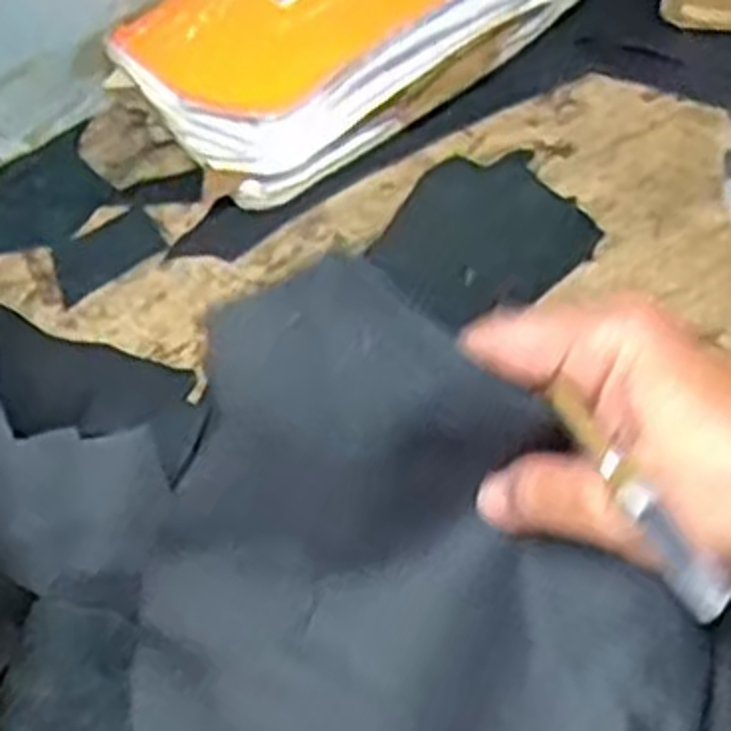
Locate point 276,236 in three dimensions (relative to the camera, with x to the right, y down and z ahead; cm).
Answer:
(-4.0, -5.7, 55.0)

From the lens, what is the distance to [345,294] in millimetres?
339

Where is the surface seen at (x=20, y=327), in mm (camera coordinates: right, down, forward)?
(-151, -16, 534)

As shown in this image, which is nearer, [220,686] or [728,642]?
[728,642]

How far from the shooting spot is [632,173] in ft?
1.731

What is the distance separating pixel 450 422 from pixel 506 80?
0.270 meters

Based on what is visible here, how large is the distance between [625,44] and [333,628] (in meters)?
0.324

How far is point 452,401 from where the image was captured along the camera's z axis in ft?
1.118

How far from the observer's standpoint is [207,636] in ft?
1.266

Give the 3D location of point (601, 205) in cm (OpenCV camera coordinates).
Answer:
(9.8, -6.6, 52.0)

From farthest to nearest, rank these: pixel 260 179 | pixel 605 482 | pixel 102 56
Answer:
pixel 102 56 → pixel 260 179 → pixel 605 482

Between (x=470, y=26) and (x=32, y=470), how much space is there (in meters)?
0.285

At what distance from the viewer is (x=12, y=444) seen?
1.359 feet

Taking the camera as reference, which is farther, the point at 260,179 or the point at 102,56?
the point at 102,56

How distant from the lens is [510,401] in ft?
1.111

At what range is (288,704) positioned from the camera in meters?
0.377

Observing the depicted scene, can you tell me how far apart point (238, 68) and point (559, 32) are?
14.9cm

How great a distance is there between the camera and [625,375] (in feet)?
1.051

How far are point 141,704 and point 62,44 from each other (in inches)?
14.03

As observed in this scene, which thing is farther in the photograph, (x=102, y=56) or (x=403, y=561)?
(x=102, y=56)

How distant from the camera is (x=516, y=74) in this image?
57.2 centimetres

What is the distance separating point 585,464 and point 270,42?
0.313m

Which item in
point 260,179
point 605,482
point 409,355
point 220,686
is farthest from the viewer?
point 260,179
